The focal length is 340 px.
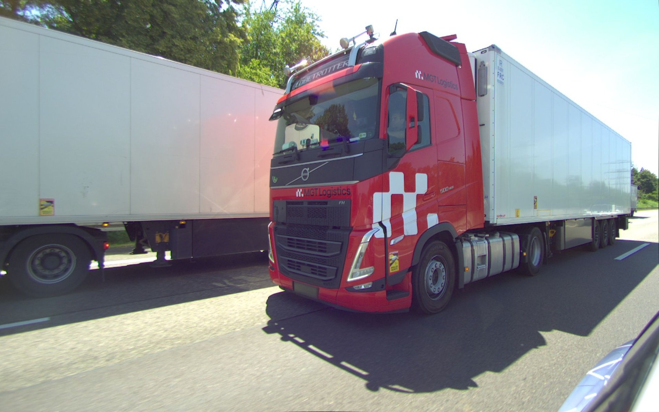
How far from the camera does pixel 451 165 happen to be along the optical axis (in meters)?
4.86

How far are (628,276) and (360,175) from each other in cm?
622

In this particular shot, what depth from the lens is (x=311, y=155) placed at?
5.40 m

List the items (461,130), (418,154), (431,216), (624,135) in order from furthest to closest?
(624,135) > (461,130) > (431,216) > (418,154)

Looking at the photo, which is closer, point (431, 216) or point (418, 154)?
point (418, 154)

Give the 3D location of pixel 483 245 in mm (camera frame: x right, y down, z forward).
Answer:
(2582, 677, 5547)

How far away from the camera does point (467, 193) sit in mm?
5152

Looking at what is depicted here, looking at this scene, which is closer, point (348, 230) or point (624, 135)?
point (348, 230)

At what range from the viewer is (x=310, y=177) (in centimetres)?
538

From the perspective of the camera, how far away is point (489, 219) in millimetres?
5622

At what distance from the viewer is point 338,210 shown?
15.9 ft

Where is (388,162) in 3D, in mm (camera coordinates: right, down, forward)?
(781, -471, 4208)

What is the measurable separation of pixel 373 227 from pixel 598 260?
7.57 m

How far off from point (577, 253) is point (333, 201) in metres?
8.44

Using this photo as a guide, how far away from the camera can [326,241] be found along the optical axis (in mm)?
5015

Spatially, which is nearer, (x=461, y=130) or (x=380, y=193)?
(x=380, y=193)

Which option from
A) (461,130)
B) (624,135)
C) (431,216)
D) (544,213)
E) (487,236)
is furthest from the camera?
(624,135)

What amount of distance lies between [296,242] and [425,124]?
2818mm

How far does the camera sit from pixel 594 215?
353 inches

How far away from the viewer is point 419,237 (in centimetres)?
433

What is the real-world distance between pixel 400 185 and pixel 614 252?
949 cm

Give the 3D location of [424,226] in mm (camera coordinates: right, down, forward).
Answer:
(1282, 308, 4412)

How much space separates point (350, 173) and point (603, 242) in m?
10.8
